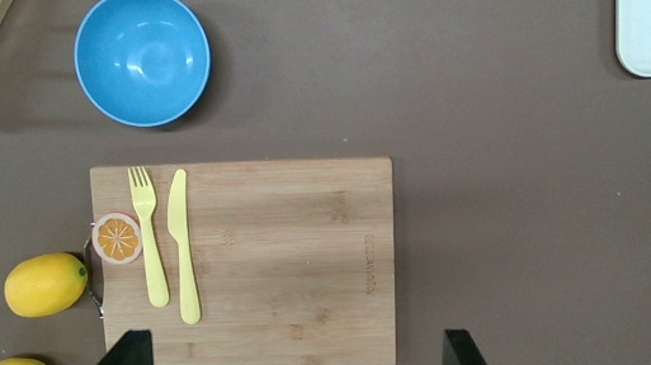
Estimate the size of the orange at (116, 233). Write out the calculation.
Actual span ≈ 5.6 cm
Endpoints: (116, 213), (116, 262)
Apparent span = 262 - 213 = 49 px
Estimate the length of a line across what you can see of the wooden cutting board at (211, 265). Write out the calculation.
Actual span ≈ 32.2 cm
Endpoints: (103, 268), (392, 261)
Apparent span = sqrt((392 - 103)^2 + (268 - 261)^2) = 289 px
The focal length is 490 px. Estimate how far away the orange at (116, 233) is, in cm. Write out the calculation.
Depth = focal length * actual span / apparent span = 490 * 5.6 / 49 = 56.0 cm
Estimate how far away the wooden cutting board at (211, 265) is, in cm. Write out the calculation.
Depth = focal length * actual span / apparent span = 490 * 32.2 / 289 = 54.6 cm
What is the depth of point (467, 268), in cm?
55.3
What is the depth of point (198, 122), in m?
0.541
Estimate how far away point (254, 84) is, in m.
0.536
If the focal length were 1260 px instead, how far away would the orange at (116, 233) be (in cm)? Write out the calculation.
Depth = focal length * actual span / apparent span = 1260 * 5.6 / 49 = 144.0 cm
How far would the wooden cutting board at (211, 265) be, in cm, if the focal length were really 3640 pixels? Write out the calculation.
Depth = focal length * actual span / apparent span = 3640 * 32.2 / 289 = 405.6 cm
